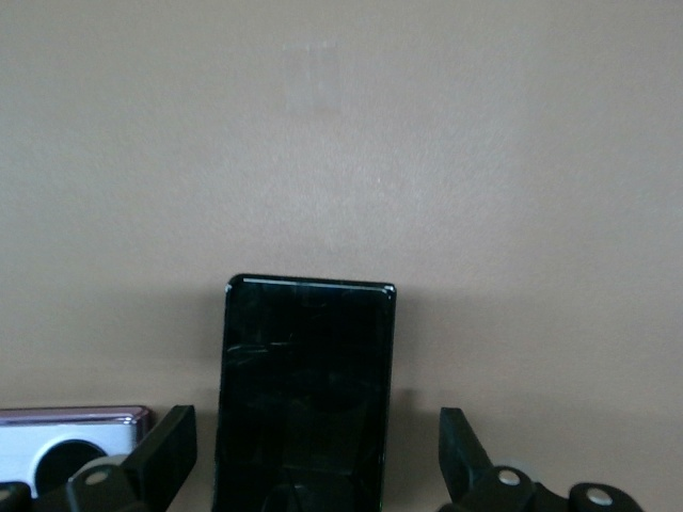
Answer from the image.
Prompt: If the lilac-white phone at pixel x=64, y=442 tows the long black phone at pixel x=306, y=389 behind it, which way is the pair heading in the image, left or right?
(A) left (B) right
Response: A

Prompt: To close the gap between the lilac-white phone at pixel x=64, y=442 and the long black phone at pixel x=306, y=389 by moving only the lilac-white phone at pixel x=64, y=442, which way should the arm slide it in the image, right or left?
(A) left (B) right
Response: B

